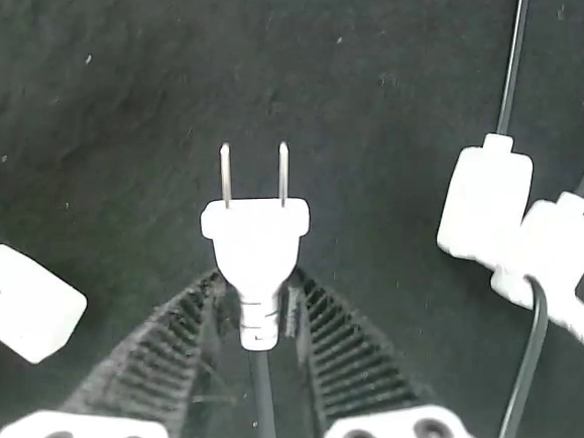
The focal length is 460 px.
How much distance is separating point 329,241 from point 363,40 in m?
0.093

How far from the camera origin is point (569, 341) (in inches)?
9.61

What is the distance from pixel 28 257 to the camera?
0.207 m

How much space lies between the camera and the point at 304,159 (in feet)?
0.699

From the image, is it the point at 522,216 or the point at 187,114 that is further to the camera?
the point at 522,216

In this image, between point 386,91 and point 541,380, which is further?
point 541,380

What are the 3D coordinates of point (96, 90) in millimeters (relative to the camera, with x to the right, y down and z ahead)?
(-85, -56, 198)

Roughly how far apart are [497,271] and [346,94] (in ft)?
0.357

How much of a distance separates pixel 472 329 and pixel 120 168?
0.622 ft

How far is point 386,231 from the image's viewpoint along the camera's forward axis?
0.223 metres

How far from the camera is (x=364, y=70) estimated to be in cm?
20.9

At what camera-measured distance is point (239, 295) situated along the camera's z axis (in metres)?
0.124

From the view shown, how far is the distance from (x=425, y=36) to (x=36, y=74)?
17.1cm

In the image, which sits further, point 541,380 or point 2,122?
point 541,380

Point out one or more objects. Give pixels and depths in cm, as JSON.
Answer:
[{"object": "white outlet socket", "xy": [16, 298], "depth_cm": 19.2}, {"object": "white two-prong plug", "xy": [253, 233], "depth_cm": 11.8}]

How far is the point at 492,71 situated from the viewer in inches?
8.48

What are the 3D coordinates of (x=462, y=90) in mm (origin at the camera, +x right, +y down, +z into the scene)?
(79, -60, 216)

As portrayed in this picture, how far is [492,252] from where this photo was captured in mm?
213
